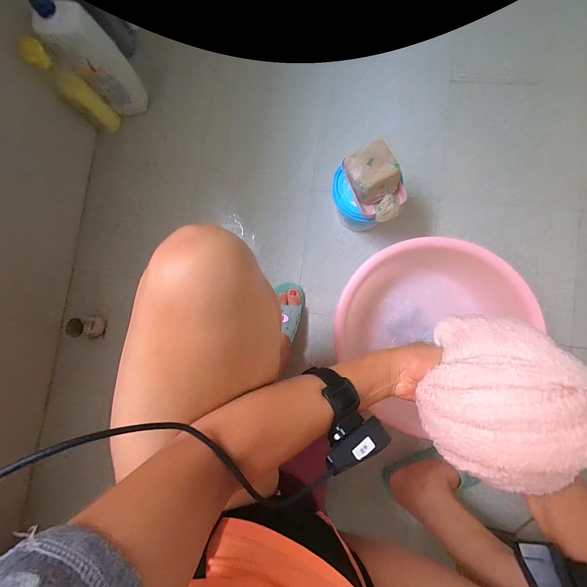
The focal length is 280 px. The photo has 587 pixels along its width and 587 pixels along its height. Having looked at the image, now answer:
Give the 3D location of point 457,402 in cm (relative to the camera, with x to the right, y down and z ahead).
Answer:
(16.5, 11.0, 28.4)

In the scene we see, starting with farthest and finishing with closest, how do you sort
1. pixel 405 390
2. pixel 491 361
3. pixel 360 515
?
pixel 360 515 > pixel 405 390 > pixel 491 361

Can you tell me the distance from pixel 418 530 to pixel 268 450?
533 millimetres

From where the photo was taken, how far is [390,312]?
62.7 centimetres

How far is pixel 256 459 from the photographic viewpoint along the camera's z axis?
0.246 meters

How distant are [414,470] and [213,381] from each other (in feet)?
1.737

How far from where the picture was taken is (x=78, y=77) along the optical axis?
24.47 inches

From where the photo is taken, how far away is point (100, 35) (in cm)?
58.3

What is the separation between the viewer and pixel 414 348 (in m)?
0.350

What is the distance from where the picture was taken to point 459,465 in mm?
295

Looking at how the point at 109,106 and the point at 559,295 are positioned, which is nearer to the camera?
the point at 559,295

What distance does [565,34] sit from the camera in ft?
2.074

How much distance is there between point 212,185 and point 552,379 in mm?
703

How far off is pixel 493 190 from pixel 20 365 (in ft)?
3.327

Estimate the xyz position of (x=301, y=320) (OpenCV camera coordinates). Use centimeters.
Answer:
(1.9, 6.2, 65.8)

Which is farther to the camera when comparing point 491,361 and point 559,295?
point 559,295

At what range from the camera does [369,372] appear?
33.1 centimetres

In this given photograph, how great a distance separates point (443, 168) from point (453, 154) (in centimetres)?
3.9

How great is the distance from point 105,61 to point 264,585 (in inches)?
36.13

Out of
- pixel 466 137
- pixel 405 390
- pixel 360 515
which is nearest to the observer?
pixel 405 390

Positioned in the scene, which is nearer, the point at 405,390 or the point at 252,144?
the point at 405,390

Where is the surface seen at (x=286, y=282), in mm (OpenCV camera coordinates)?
(-17, -25, 660)

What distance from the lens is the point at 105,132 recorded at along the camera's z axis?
2.366 ft
